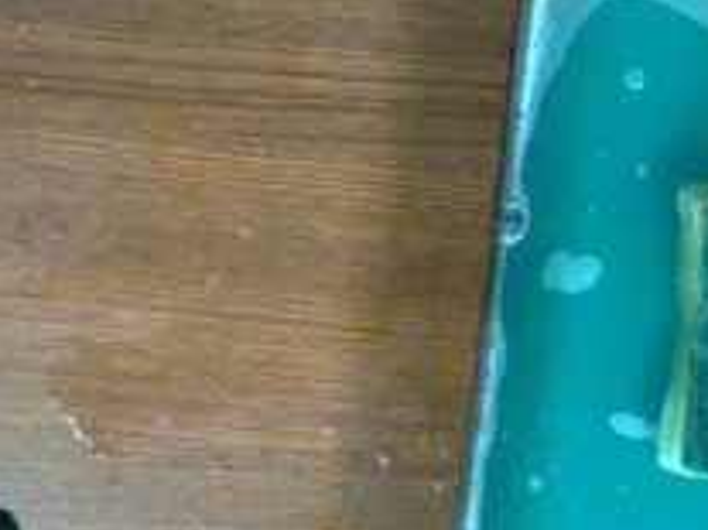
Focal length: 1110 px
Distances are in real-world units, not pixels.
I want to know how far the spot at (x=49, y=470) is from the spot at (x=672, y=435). 0.203 m or so.
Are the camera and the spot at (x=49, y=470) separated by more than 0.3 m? yes
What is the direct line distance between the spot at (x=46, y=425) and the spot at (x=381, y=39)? It comes to 0.166 m.
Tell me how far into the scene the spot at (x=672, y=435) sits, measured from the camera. Depth: 0.363 m.
